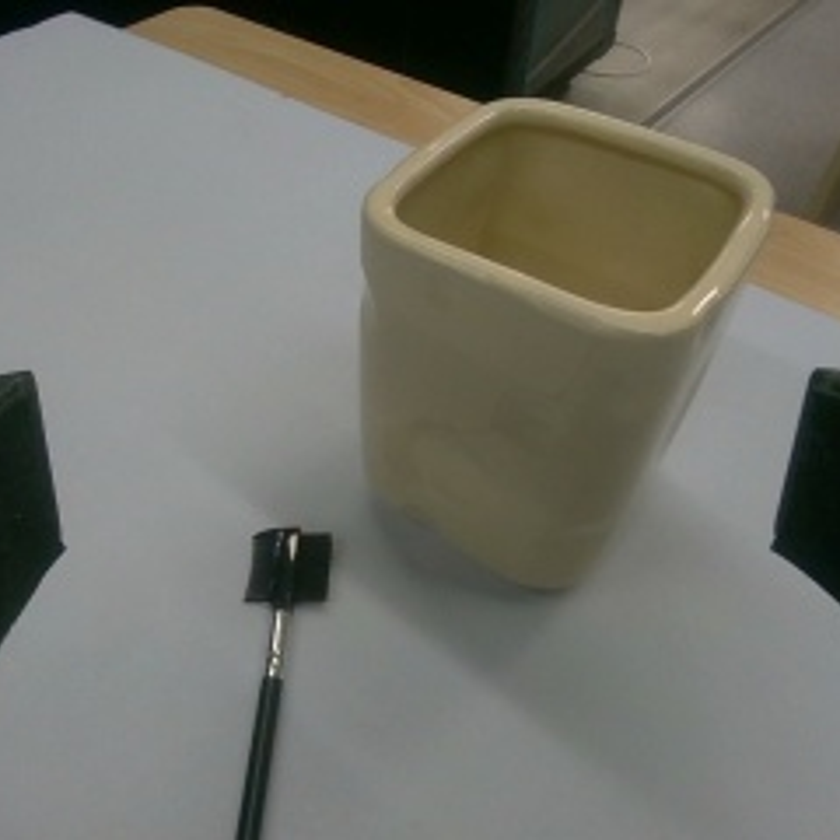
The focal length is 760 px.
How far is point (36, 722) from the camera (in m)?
0.203
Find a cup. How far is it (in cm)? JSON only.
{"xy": [551, 351], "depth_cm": 15.9}
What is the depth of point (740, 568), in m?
0.234
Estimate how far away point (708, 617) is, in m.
0.223
